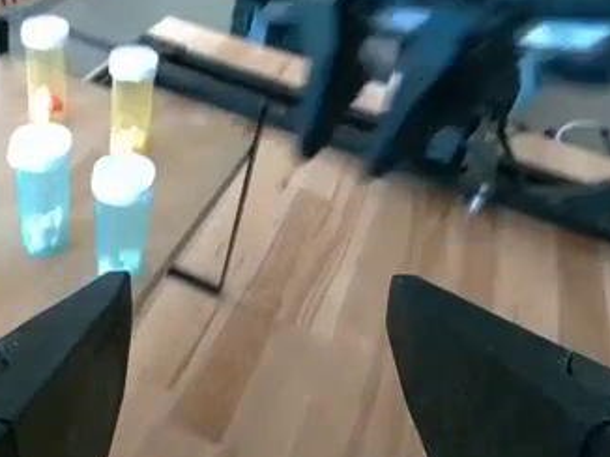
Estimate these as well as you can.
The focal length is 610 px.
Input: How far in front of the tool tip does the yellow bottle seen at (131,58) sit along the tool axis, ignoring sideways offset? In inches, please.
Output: Still 9.7 inches.
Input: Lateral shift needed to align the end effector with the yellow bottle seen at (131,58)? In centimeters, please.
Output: Best guess: 5.8 centimeters to the left.
